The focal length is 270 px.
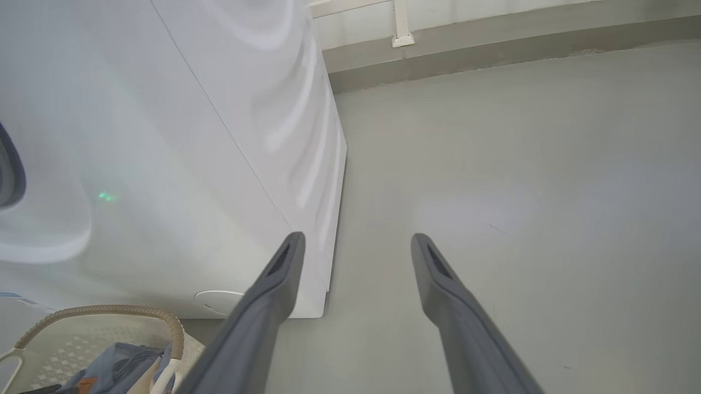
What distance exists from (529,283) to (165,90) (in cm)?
43.5

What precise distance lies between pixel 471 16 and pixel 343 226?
0.853 meters

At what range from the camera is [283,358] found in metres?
0.358

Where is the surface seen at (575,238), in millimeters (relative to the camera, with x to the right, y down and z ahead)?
(325, 59, 380)

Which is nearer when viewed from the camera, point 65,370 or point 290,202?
point 290,202

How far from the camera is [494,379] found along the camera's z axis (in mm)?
55

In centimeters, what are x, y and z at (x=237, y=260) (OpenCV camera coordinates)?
(-10.1, 5.7, 24.4)

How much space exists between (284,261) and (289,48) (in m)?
0.327

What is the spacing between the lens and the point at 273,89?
0.914 feet

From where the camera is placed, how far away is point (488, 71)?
0.764 meters

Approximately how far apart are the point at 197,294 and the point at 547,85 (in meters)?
0.849

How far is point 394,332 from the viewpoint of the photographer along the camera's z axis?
0.350 metres

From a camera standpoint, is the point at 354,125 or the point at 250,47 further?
the point at 354,125

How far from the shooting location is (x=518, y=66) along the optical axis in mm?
745

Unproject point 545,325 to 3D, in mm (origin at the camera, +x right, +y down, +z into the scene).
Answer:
(235, 153, 317)

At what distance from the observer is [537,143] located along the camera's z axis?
0.526 metres

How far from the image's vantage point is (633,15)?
682mm

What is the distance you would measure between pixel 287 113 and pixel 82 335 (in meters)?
0.411

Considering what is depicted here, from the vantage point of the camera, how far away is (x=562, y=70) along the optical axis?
68.6 cm

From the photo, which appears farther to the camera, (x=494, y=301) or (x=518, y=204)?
(x=518, y=204)

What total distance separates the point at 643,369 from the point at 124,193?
1.673 ft

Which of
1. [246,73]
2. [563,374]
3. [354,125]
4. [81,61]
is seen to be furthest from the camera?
[354,125]

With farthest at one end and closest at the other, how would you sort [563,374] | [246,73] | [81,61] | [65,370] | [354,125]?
[354,125] → [65,370] → [563,374] → [246,73] → [81,61]
